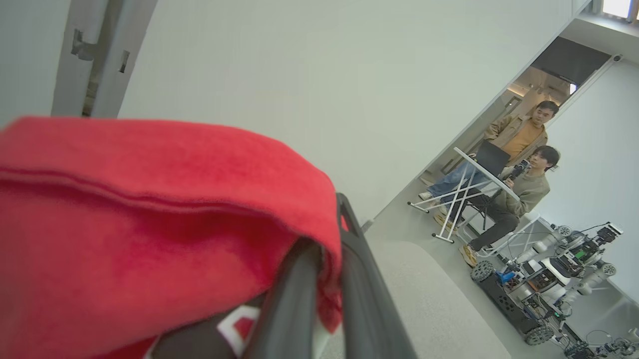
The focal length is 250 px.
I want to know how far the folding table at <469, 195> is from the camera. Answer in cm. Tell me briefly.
239.2 centimeters.
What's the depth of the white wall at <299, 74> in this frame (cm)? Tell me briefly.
The depth is 50.0 centimeters.
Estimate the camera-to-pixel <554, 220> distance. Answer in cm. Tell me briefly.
The camera is 254.7 centimeters from pixel <554, 220>.
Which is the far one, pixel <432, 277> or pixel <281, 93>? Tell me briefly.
Probably pixel <432, 277>.
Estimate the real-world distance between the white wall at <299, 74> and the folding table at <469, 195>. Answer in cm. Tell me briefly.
It's about 245.3 centimeters.
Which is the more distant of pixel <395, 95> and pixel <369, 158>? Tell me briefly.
Pixel <369, 158> is further.
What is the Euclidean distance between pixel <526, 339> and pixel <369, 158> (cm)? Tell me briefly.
My estimate is 205.5 centimeters.
